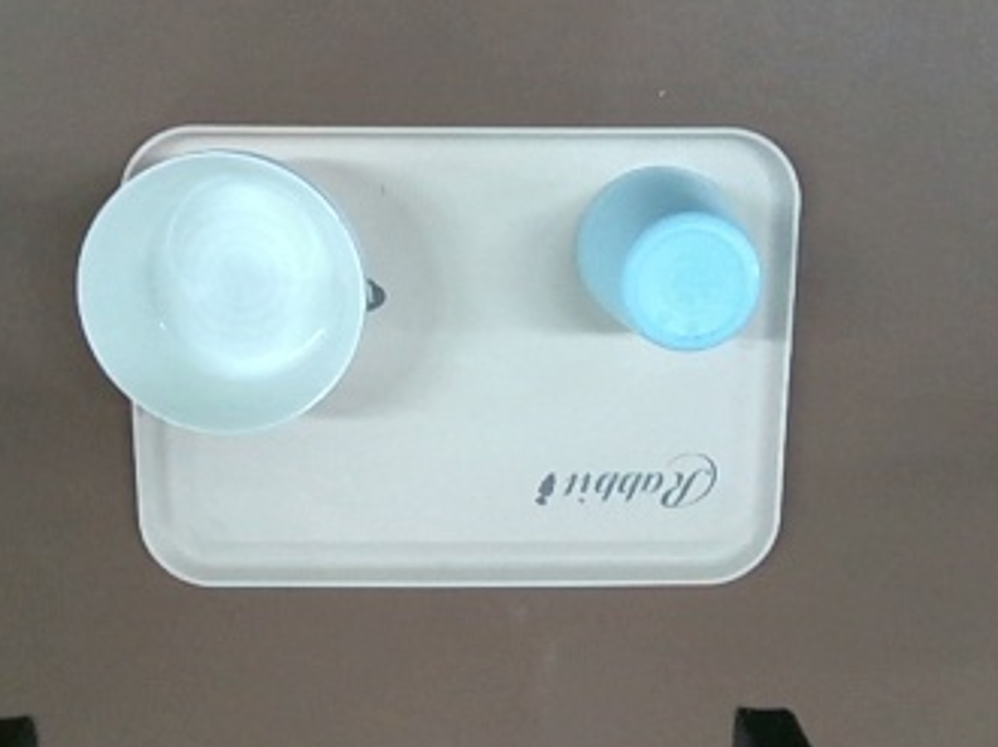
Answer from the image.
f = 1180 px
Q: To slide the bowl at pixel (225, 288) away from the centre of the photo, which side of it should you push on, right or left?
A: right
Q: If you covered the right half of this photo with your hand, would most of the bowl at pixel (225, 288) still be visible?
A: yes
